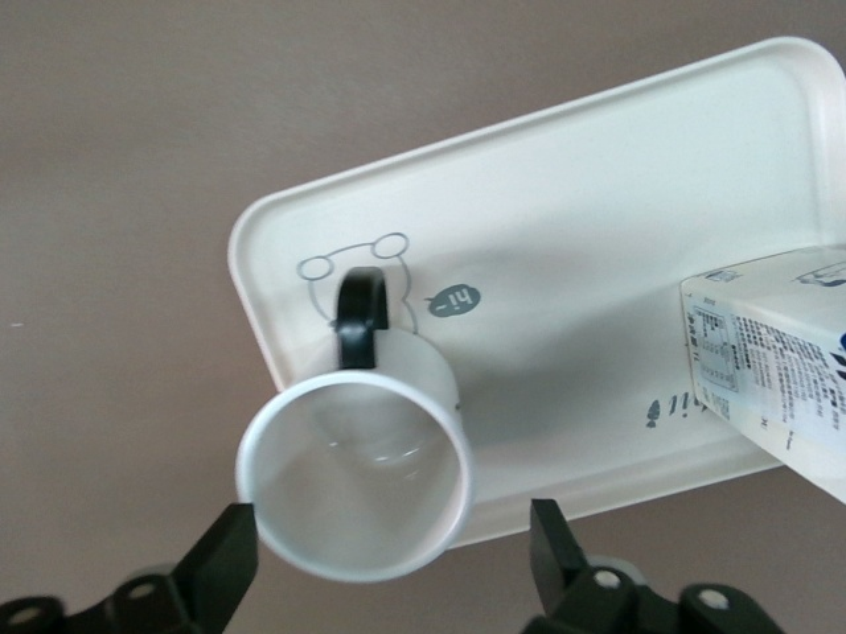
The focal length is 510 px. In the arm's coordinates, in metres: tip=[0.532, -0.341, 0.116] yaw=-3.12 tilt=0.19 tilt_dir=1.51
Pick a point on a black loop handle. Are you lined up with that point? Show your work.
Black loop handle: pixel (362, 297)
Spot straight below the gripper: (411, 371)
Error right in the image ≈ -0.016 m
Error up in the image ≈ 0.057 m
Image right, in the arm's axes = (cos(yaw), sin(yaw)) = (cos(-3.12), sin(-3.12)) = (-1.000, -0.022)
Image up, in the arm's axes = (-sin(yaw), cos(yaw)) = (0.022, -1.000)
Move = error right × image right + error up × image up = -0.016 × (-1.000, -0.022) + 0.057 × (0.022, -1.000) = (0.017, -0.057) m
Goal = tip + move = (0.532, -0.341) + (0.017, -0.057) = (0.549, -0.398) m
Distance to move = √(0.017² + (-0.057)²) = 0.059 m
Lined up (within 0.02 m)? 0.059 ≥ 0.02, so no
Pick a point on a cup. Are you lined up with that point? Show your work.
Cup: pixel (353, 469)
Spot straight below the gripper: (411, 371)
Error right in the image ≈ -0.033 m
Error up in the image ≈ -0.051 m
Image right, in the arm's axes = (cos(yaw), sin(yaw)) = (cos(-3.12), sin(-3.12)) = (-1.000, -0.022)
Image up, in the arm's axes = (-sin(yaw), cos(yaw)) = (0.022, -1.000)
Move = error right × image right + error up × image up = -0.033 × (-1.000, -0.022) + (-0.051) × (0.022, -1.000) = (0.032, 0.052) m
Goal = tip + move = (0.532, -0.341) + (0.032, 0.052) = (0.564, -0.289) m
Distance to move = √(0.032² + 0.052²) = 0.061 m
Lined up (within 0.02 m)? 0.061 ≥ 0.02, so no
